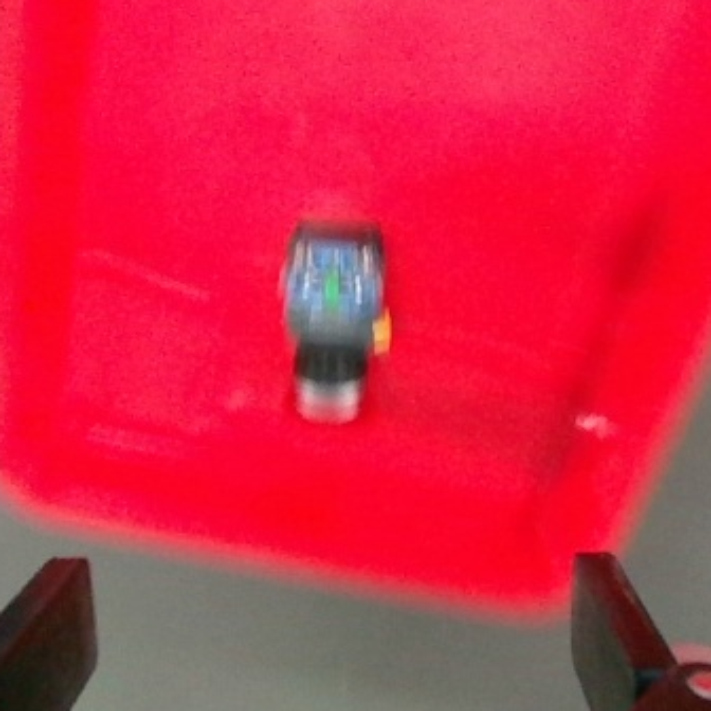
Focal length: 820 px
In the approach direction, what's the distance between the fingertips and the button (mm)? Return JSON. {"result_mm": 125}
The gripper should point straight at the button. How far must it move in each in-plane direction (mm)? Return JSON. Count right and up as positive. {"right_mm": -9, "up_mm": 46}
